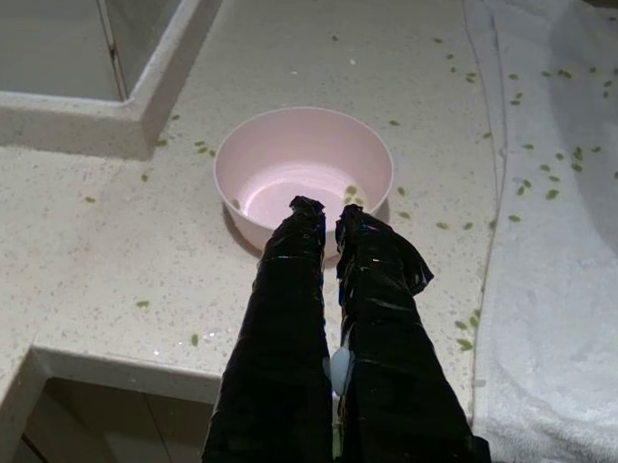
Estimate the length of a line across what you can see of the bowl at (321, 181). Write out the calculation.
Actual span: about 12.6 cm
Endpoints: (213, 170), (389, 189)
Span in pixels = sqrt((389 - 213)^2 + (189 - 170)^2) = 177 px
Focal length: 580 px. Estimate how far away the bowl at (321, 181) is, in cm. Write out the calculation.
Distance = focal length * actual span / span in pixels = 580 * 12.6 / 177 = 41.3 cm
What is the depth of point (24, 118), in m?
0.450
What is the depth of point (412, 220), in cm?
43.0
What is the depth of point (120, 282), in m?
0.391
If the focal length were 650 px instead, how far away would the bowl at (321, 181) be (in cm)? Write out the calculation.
Distance = focal length * actual span / span in pixels = 650 * 12.6 / 177 = 46.3 cm
